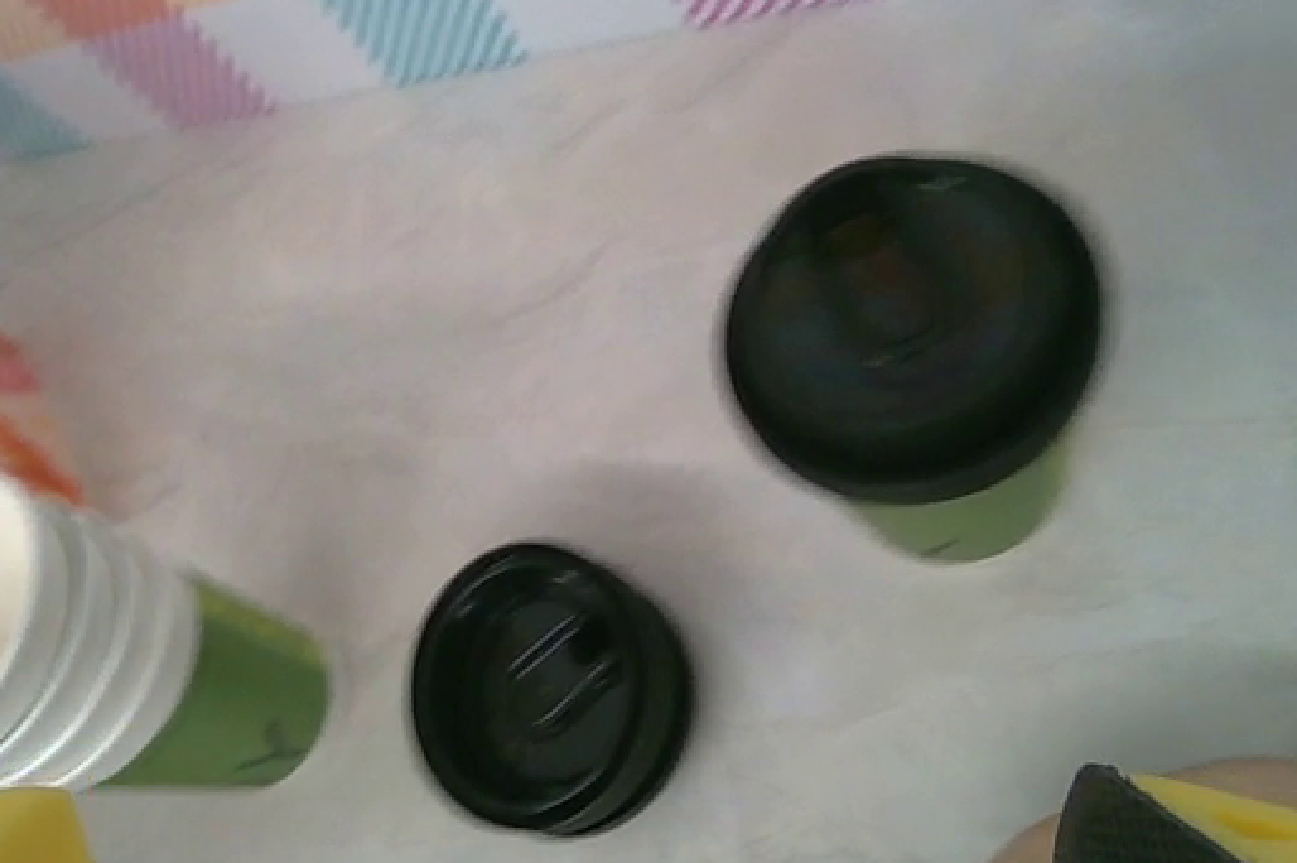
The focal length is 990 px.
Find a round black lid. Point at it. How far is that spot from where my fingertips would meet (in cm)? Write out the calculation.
Where the fingertips would meet: pixel (576, 834), depth ≈ 9.3 cm
Round black lid: pixel (914, 326), depth ≈ 21.9 cm
Ahead = object depth − fingertip depth = 21.9 − 9.3 = 12.6 cm
Right of the fingertips ≈ 7.7 cm
Down from the fingertips ≈ -6.5 cm
Total distance = √(ahead² + right² + down²) = √(12.6² + 7.7² + (-6.5)²) = 16.1 cm
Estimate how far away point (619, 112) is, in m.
0.455
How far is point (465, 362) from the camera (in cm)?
44.1
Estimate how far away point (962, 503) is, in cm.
22.4
